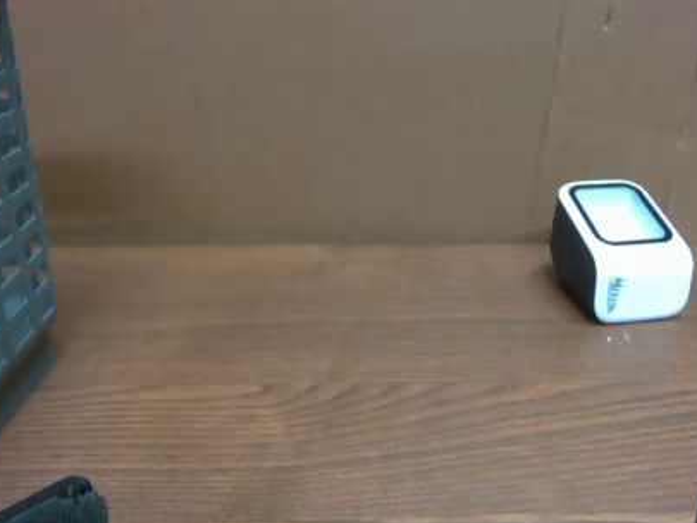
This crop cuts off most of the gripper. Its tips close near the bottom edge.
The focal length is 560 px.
Looking down the gripper's axis, the fingertips are behind the white barcode scanner by 360 mm.
The side of the gripper that the white barcode scanner is on is the right.
